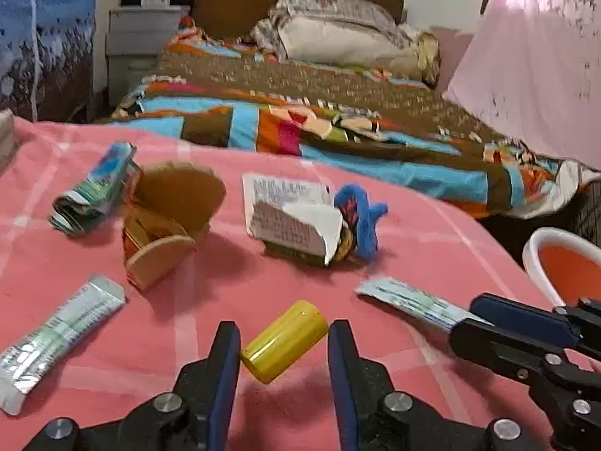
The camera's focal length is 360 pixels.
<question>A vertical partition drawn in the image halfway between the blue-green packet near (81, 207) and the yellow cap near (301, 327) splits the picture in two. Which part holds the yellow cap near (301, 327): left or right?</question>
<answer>Right</answer>
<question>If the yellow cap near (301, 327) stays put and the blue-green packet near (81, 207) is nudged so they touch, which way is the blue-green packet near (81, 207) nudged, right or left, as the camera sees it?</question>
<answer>Right</answer>
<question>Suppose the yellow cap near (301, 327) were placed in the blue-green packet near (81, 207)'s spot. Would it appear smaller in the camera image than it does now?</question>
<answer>Yes</answer>
